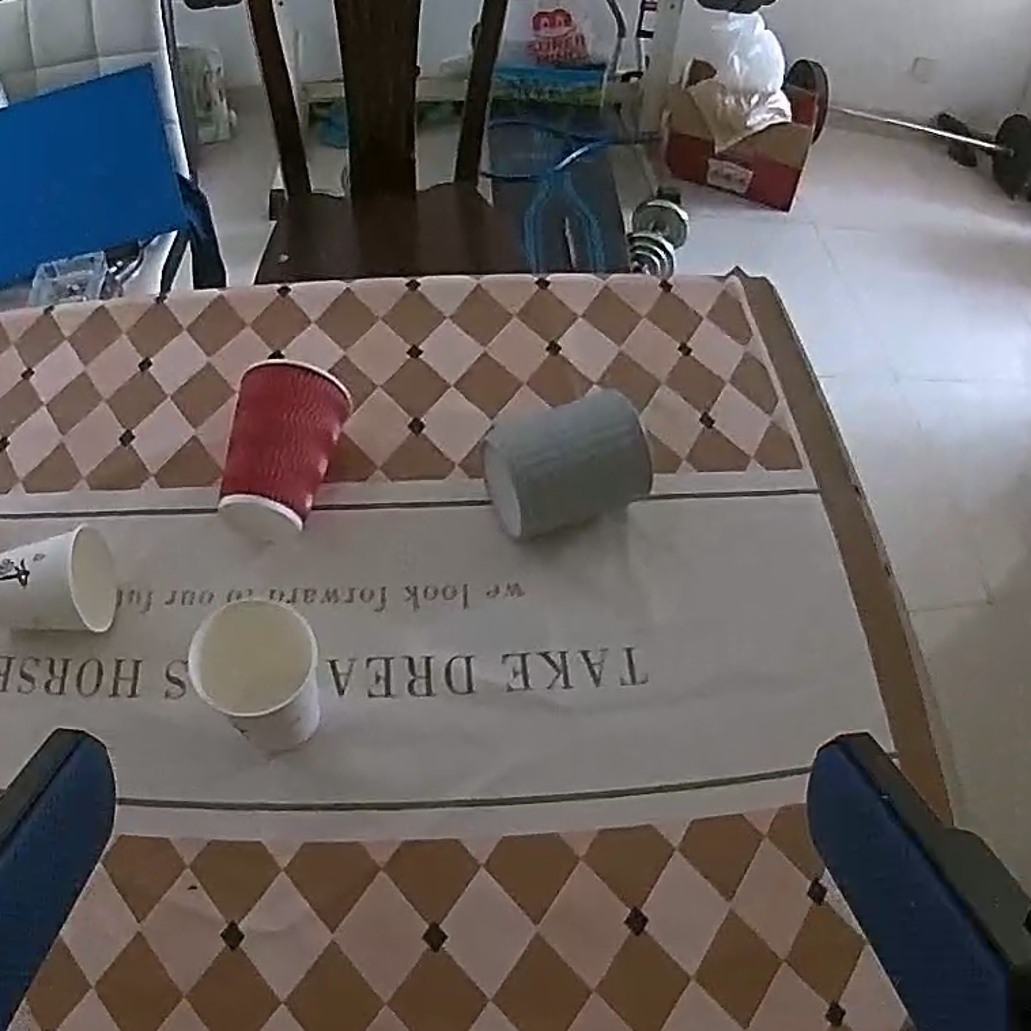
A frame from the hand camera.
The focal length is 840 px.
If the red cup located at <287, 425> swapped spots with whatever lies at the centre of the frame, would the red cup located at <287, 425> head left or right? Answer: right
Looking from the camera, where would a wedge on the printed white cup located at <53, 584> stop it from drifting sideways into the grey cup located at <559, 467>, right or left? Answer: right
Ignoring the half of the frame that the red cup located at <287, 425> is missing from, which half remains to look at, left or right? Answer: left
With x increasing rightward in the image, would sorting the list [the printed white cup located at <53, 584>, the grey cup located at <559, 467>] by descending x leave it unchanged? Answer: no
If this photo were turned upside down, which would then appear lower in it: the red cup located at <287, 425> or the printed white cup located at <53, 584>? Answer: the red cup
